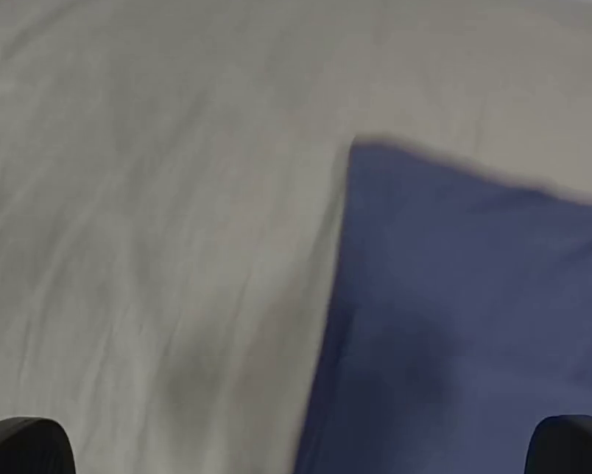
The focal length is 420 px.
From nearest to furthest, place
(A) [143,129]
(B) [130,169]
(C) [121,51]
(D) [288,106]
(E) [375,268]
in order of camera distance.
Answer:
(E) [375,268], (B) [130,169], (A) [143,129], (D) [288,106], (C) [121,51]

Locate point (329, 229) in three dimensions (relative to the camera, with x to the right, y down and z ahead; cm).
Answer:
(2.4, -0.5, 30.4)

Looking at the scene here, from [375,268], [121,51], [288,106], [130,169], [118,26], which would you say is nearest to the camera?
[375,268]

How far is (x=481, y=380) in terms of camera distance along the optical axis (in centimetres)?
24.7

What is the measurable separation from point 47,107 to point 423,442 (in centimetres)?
43.7

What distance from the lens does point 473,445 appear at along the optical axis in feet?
0.729

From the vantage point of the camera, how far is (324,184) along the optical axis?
0.327 m

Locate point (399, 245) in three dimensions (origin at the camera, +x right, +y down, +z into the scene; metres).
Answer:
(0.076, 0.007, 0.300)

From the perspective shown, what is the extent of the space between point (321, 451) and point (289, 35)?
0.436 m

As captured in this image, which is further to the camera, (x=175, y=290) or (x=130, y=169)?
(x=130, y=169)

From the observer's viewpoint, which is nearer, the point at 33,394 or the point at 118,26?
the point at 33,394

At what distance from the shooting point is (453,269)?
29.3 cm

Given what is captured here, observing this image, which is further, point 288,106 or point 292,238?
point 288,106

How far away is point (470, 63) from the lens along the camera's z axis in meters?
0.470

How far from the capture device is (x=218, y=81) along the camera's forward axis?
397 mm

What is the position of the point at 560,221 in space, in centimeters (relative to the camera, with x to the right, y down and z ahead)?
(23.4, -1.1, 32.2)

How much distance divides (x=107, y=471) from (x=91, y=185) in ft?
0.704

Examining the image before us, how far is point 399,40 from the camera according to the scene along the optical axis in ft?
1.573

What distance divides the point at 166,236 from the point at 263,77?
20.9 cm

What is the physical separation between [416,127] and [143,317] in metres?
0.292

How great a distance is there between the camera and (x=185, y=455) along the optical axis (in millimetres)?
208

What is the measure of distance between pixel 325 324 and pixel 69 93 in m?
0.343

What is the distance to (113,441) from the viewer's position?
0.677 ft
